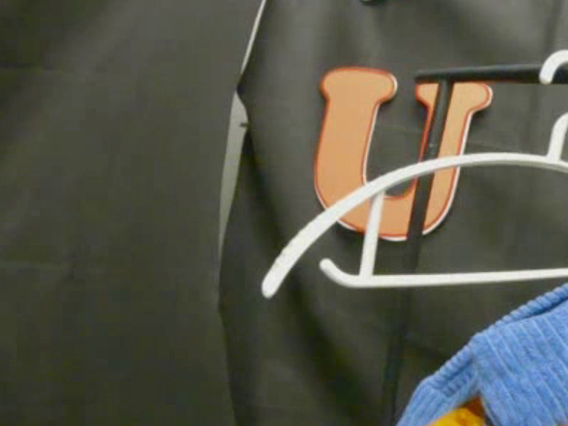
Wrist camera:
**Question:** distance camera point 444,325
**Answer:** 61.9 cm.

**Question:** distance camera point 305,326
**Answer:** 82.3 cm.

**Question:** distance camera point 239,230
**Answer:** 88.6 cm.

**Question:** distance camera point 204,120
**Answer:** 77.8 cm.

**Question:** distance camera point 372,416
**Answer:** 79.7 cm.

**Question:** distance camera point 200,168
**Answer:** 78.5 cm.

